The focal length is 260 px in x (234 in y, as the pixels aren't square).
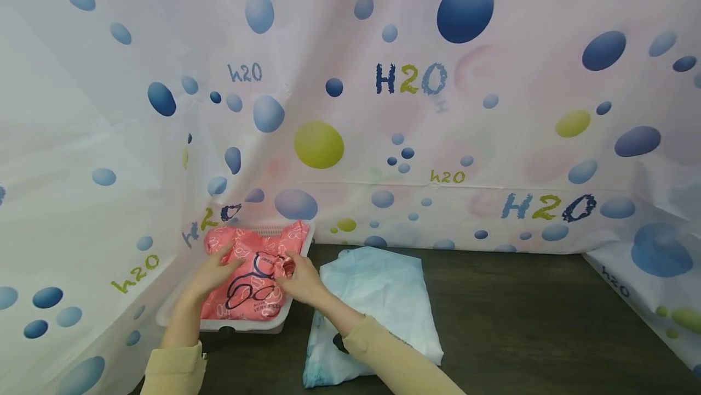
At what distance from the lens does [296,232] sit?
67.9cm

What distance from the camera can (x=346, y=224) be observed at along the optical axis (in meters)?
0.738

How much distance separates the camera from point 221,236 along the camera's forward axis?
0.649 metres

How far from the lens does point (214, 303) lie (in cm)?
52.4

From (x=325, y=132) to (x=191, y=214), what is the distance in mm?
381

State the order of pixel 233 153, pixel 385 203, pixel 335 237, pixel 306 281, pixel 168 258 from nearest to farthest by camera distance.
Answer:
pixel 306 281 < pixel 168 258 < pixel 233 153 < pixel 385 203 < pixel 335 237

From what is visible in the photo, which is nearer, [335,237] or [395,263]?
[395,263]

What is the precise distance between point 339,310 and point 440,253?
0.437 metres

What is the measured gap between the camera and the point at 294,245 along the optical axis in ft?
2.107

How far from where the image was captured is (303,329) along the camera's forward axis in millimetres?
593

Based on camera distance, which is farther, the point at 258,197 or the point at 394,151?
the point at 258,197

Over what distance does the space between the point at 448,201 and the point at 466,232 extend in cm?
12.4

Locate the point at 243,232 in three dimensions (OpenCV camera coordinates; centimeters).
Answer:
(-29.4, 10.7, 70.4)

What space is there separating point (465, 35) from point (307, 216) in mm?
580

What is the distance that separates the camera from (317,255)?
71.3 centimetres

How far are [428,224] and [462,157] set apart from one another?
0.727 feet

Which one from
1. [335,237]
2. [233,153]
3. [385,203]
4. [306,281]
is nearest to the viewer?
[306,281]

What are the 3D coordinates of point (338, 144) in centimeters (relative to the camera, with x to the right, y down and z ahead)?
(-3.1, -13.5, 59.7)

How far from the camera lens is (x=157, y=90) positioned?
0.439 metres

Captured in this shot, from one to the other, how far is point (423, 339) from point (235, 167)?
0.577 metres

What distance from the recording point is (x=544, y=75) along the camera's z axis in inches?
18.06

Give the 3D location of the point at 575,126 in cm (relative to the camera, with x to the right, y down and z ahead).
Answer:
(43.7, -15.3, 50.2)

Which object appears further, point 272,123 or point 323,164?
point 323,164
